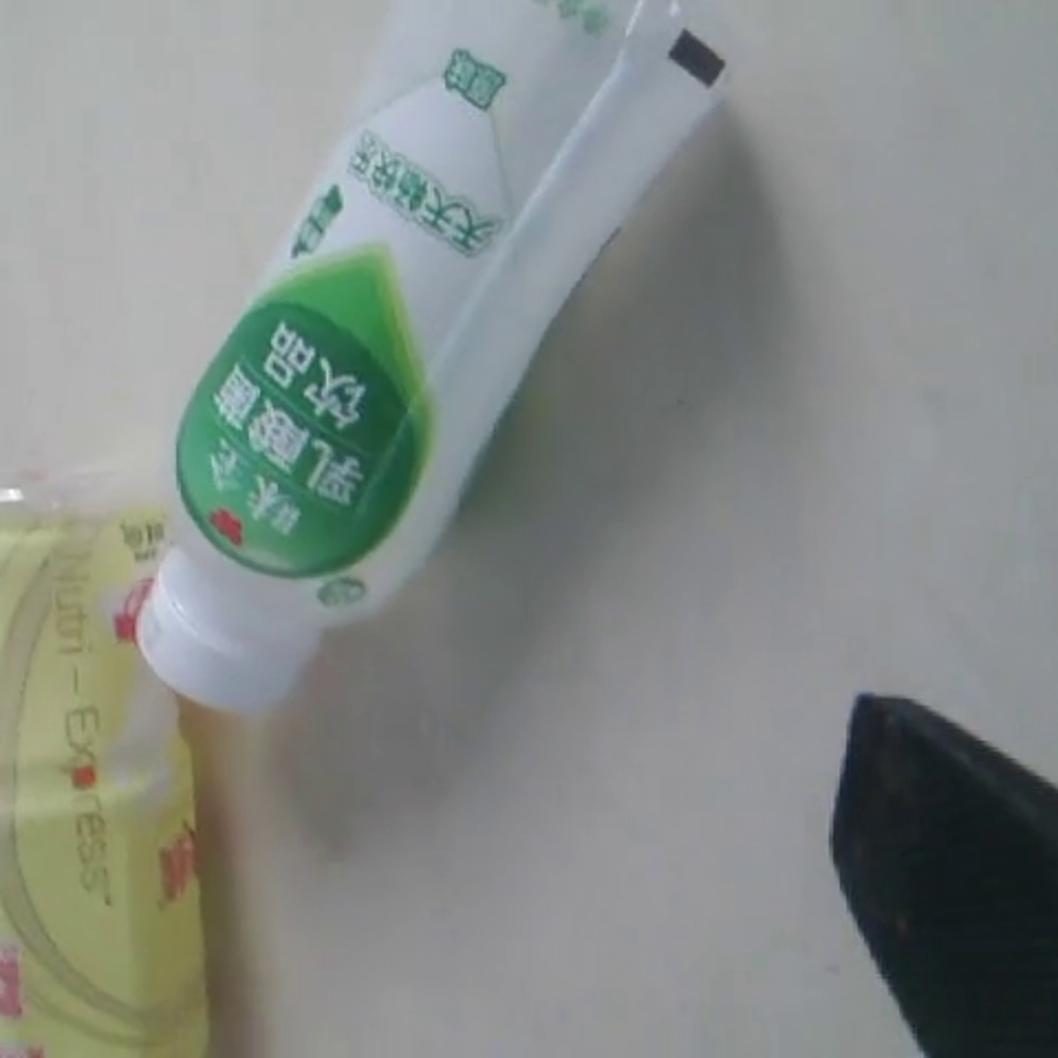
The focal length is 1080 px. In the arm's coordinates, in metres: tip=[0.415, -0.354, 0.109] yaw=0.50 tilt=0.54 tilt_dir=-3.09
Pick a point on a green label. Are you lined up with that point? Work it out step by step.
Green label: at (307, 428)
Going straight down, the gripper lands at: (706, 558)
Offset right in the image ≈ -0.062 m
Offset up in the image ≈ 0.030 m
Image right, in the arm's axes = (cos(yaw), sin(yaw)) = (cos(0.50), sin(0.50)) = (0.878, 0.479)
Image up, in the arm's axes = (-sin(yaw), cos(yaw)) = (-0.479, 0.878)
Move = offset right × image right + offset up × image up = -0.062 × (0.878, 0.479) + 0.030 × (-0.479, 0.878) = (-0.069, -0.003) m
Goal = tip + move = (0.415, -0.354) + (-0.069, -0.003) = (0.346, -0.357) m
Distance to move = √((-0.069)² + (-0.003)²) = 0.069 m
Lined up (within 0.02 m)? 0.069 ≥ 0.02, so no
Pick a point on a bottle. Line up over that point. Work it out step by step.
Bottle: at (521, 120)
Going straight down, the gripper lands at: (706, 558)
Offset right in the image ≈ -0.022 m
Offset up in the image ≈ 0.084 m
Image right, in the arm's axes = (cos(yaw), sin(yaw)) = (cos(0.50), sin(0.50)) = (0.878, 0.479)
Image up, in the arm's axes = (-sin(yaw), cos(yaw)) = (-0.479, 0.878)
Move = offset right × image right + offset up × image up = -0.022 × (0.878, 0.479) + 0.084 × (-0.479, 0.878) = (-0.060, 0.063) m
Goal = tip + move = (0.415, -0.354) + (-0.060, 0.063) = (0.355, -0.291) m
Distance to move = √((-0.060)² + 0.063²) = 0.087 m
Lined up already (within 0.02 m)? 0.087 ≥ 0.02, so no
